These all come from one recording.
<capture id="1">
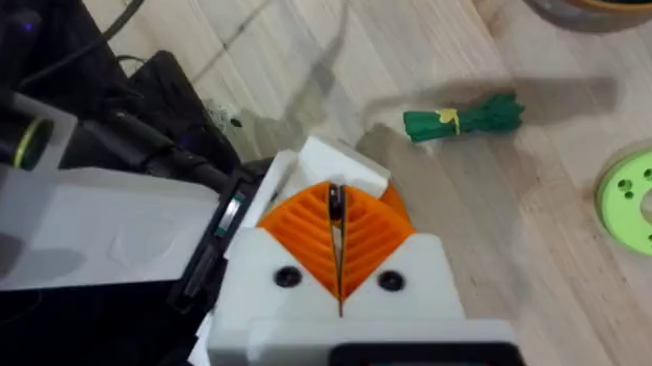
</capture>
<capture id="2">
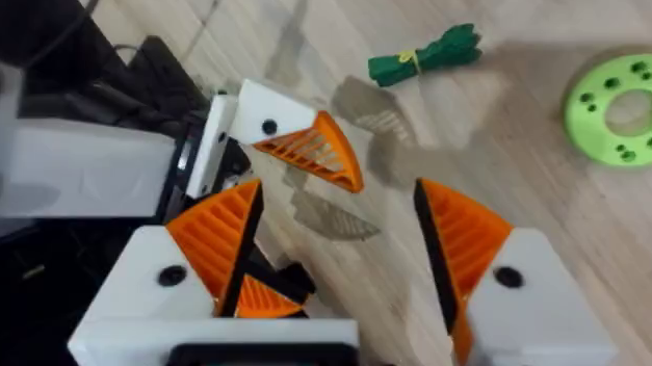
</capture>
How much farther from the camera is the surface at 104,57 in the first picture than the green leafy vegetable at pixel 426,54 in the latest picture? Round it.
5in.
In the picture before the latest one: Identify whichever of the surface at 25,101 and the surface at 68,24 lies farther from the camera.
The surface at 68,24.
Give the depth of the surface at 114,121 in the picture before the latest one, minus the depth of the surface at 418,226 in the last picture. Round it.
-6in.
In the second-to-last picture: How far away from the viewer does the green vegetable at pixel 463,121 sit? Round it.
13in.
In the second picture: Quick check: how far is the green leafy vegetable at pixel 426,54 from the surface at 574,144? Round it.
6in.
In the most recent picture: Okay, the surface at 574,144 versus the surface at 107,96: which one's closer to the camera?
The surface at 107,96.
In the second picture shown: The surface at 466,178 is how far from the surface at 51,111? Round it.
14in.
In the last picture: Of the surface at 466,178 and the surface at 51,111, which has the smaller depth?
The surface at 51,111.
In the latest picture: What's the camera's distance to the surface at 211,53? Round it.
17in.
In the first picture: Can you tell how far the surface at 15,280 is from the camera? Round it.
6in.
